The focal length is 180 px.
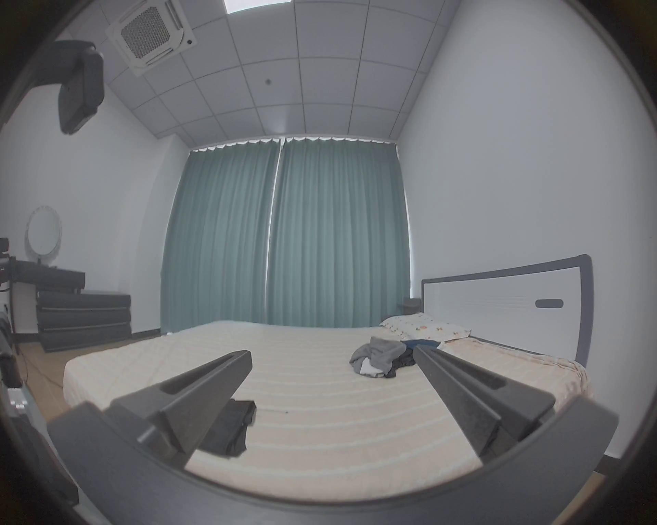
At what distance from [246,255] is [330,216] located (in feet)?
3.63

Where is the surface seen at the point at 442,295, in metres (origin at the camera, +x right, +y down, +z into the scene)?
(0.970, 0.272, 1.330)

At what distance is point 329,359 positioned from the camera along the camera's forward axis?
0.84m

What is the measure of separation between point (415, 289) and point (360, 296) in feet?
2.09

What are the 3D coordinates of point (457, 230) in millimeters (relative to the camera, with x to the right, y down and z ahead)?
(999, -253, 1177)

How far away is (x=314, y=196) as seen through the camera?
212.6cm

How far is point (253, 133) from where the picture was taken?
2.11m

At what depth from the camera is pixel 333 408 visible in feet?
1.45

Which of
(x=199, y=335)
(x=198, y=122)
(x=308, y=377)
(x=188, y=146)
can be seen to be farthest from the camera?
(x=188, y=146)

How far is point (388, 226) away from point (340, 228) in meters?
0.60

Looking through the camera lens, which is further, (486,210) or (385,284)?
(385,284)

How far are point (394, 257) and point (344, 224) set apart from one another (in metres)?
0.71

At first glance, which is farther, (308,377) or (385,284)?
(385,284)

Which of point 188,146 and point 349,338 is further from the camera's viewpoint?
point 188,146

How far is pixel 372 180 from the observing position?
2.17 metres

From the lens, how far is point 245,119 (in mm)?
1833

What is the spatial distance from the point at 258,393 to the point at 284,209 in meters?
1.97

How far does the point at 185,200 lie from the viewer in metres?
2.09

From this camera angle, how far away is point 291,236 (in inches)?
80.80

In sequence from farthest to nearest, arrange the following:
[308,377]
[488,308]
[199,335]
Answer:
1. [199,335]
2. [488,308]
3. [308,377]

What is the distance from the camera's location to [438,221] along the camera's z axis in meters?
1.43

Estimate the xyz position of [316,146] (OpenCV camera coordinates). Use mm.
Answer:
(-175, -1654, 2240)

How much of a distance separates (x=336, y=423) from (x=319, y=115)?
9.094 feet
